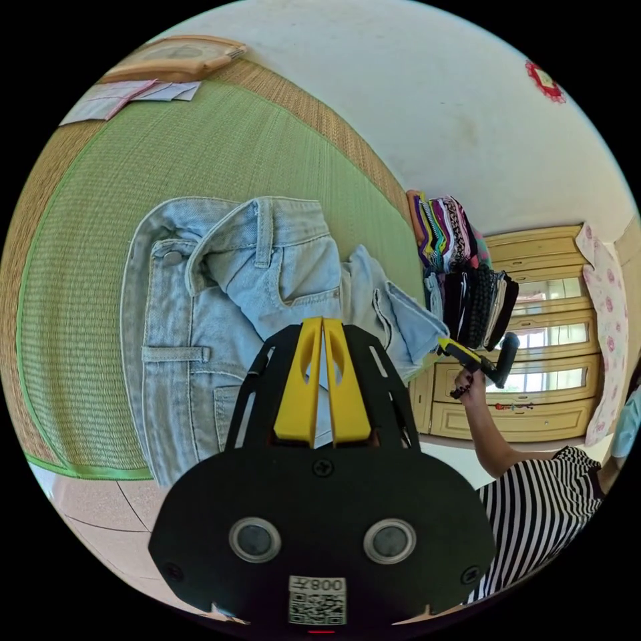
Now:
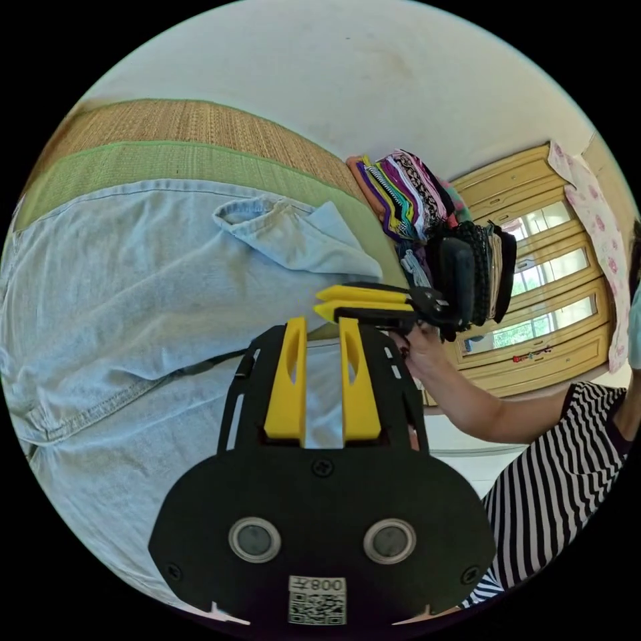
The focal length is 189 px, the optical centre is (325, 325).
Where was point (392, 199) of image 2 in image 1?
[432, 231]
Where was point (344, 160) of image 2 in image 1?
[405, 190]
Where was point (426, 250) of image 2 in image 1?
[446, 277]
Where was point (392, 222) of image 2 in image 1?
[427, 248]
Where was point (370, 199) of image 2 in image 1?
[416, 226]
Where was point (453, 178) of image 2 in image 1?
[488, 234]
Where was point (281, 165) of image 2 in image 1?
[369, 180]
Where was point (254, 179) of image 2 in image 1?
[355, 183]
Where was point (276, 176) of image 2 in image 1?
[366, 186]
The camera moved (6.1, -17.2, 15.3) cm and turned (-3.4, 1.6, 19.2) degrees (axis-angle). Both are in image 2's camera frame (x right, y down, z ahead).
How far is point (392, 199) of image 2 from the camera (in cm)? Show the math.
Same point in image 1: (432, 231)
Lens distortion: too large to triangulate
Depth ≈ 61.1 cm
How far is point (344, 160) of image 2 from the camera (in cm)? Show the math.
Same point in image 1: (405, 190)
Lens distortion: too large to triangulate
Depth ≈ 62.8 cm
